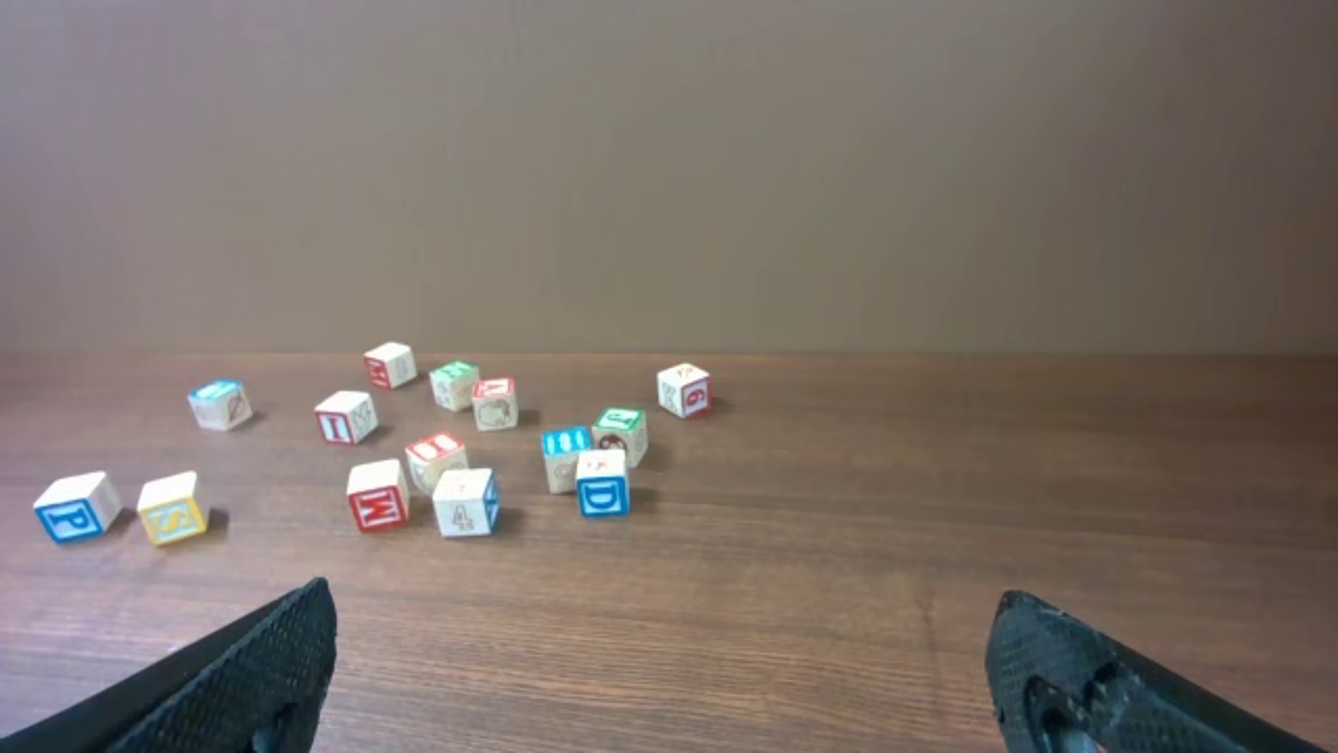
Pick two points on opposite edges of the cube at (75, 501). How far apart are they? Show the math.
Real size ≈ 3.8 cm
Edge pixels: (71, 478), (83, 536)
Size in pixels = √((83 - 71)² + (536 - 478)²) = 59 px
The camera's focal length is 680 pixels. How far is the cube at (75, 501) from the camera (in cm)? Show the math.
Distance = focal length · real size / size in pixels = 680 · 3.8 / 59 = 43.8 cm
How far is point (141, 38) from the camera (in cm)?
58.6
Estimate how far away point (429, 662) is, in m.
0.326
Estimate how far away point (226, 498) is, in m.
0.468
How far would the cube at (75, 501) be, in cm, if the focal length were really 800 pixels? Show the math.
Distance = focal length · real size / size in pixels = 800 · 3.8 / 59 = 51.5 cm
